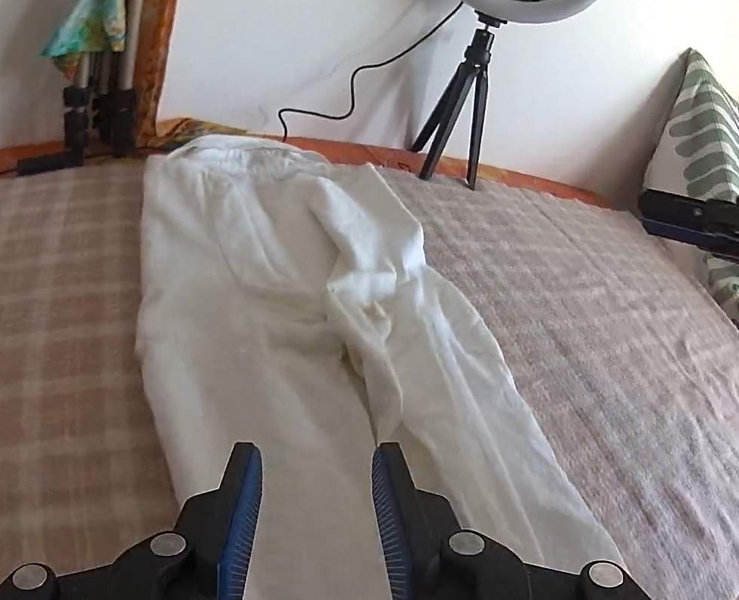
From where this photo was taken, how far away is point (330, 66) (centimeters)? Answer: 50.8 cm
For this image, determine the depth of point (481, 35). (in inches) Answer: 19.3 in
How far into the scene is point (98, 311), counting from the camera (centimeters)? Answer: 26.2 cm
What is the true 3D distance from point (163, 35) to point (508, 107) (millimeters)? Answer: 509 mm
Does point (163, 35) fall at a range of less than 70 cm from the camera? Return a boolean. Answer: true
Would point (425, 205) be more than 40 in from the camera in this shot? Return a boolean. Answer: false
